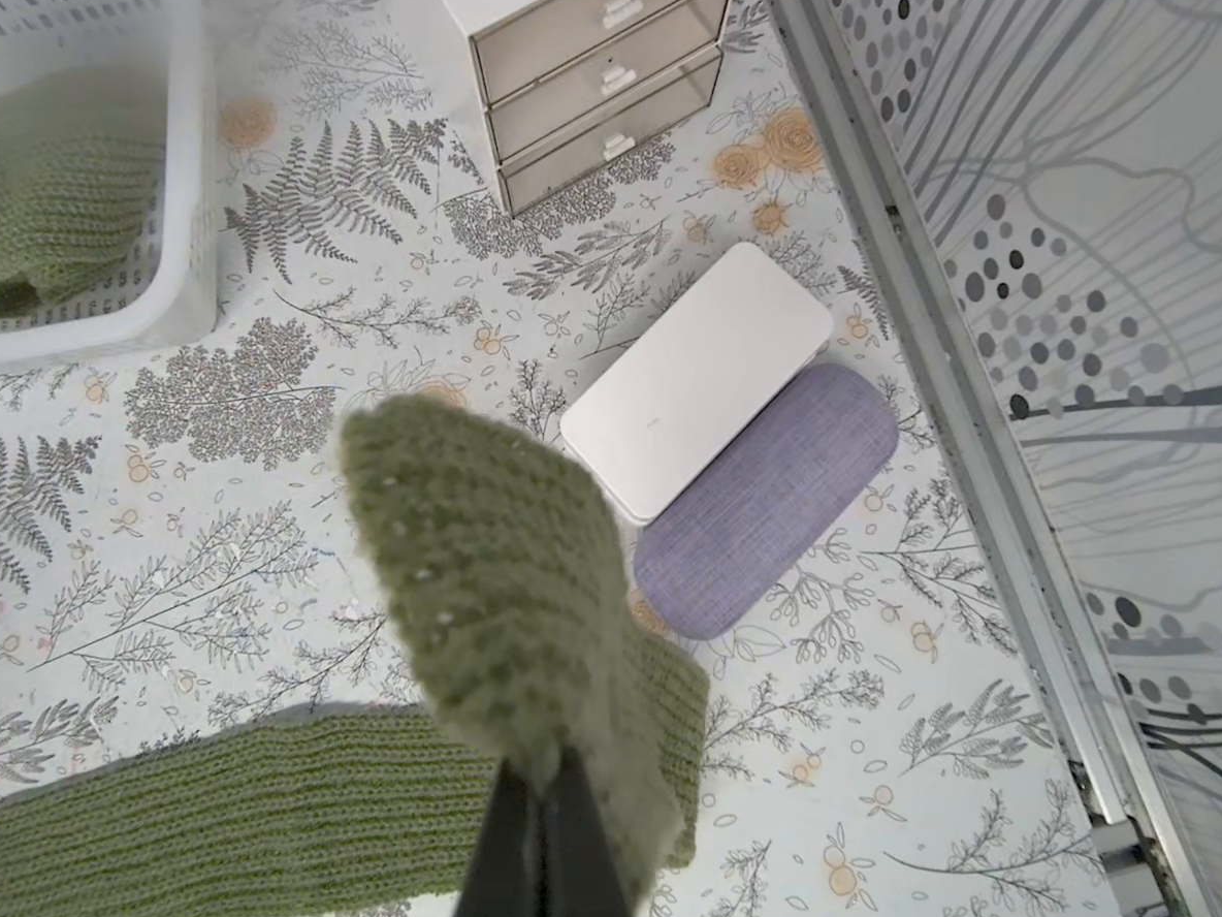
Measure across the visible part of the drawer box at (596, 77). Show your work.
Physical size ≈ 14.5 cm
Opposite edges: (493, 137), (725, 4)
Apparent size = √((725 - 493)² + (137 - 4)²) = 267 px
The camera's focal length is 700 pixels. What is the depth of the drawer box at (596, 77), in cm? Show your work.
Distance from the camera = focal length · physical size / apparent size = 700 · 14.5 / 267 = 38.0 cm
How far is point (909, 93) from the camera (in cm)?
46.1
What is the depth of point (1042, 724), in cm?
34.7
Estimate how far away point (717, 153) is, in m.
0.445
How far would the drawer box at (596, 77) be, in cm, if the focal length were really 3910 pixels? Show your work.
Distance from the camera = focal length · physical size / apparent size = 3910 · 14.5 / 267 = 212.3 cm
